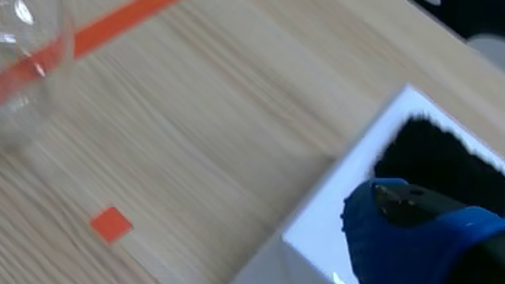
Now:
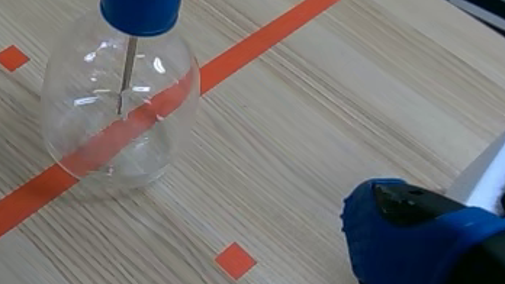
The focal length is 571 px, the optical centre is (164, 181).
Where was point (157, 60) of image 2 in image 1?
[22, 8]
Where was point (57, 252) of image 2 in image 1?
out of view
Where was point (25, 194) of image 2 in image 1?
out of view
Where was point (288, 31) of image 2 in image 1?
out of view
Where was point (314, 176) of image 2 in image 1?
[204, 138]
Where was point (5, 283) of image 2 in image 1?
out of view
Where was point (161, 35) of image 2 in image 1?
out of view
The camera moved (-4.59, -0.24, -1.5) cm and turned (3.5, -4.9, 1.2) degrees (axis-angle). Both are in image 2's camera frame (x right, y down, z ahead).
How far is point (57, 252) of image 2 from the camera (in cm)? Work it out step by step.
In image 1: out of view, so can't triangulate
Estimated depth ≈ 33.4 cm
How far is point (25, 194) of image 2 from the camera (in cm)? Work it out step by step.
In image 1: out of view, so can't triangulate
Estimated depth ≈ 35.2 cm
